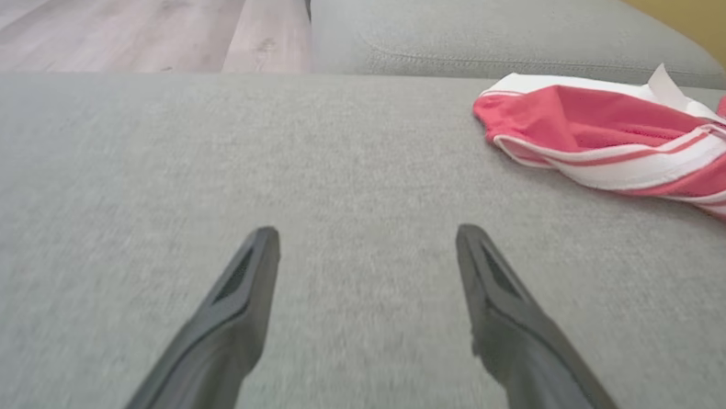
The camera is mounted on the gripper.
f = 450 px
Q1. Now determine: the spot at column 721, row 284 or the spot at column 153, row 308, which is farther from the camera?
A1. the spot at column 721, row 284

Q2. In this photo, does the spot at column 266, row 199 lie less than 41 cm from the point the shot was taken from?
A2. yes

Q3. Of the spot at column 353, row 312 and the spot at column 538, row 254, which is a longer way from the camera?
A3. the spot at column 538, row 254

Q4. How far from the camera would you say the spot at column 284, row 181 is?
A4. 21.8 cm

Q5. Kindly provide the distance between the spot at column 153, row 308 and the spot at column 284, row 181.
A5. 8.6 cm

